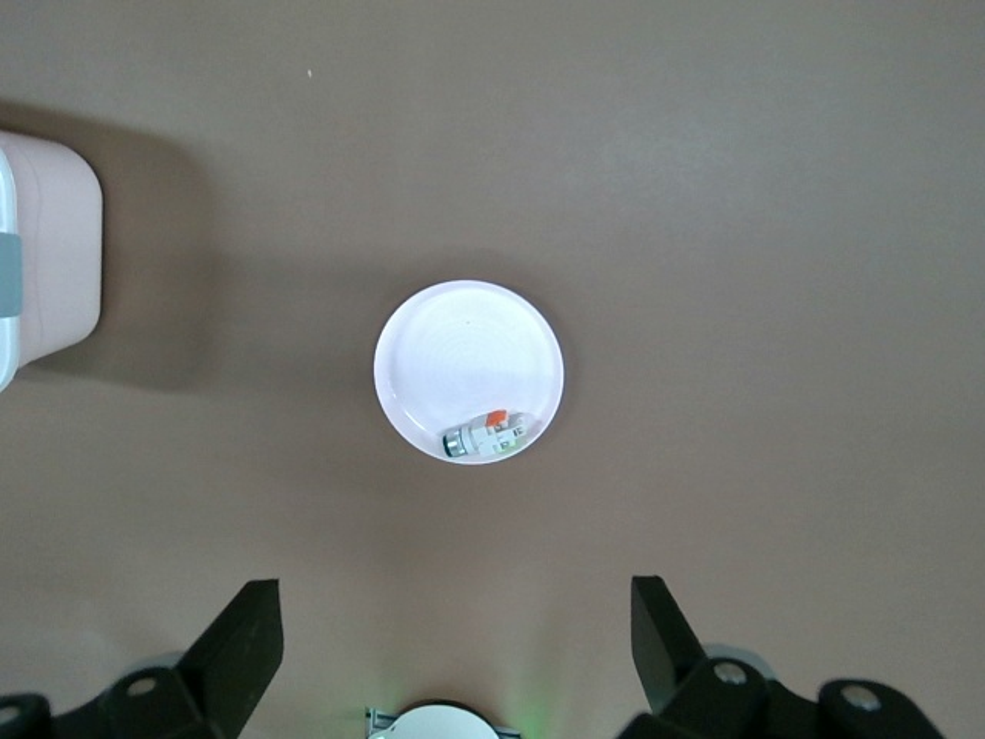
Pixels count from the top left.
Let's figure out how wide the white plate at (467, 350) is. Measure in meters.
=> It's about 0.183 meters across.
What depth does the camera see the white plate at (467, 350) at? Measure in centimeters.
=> It's 57.9 centimeters away.
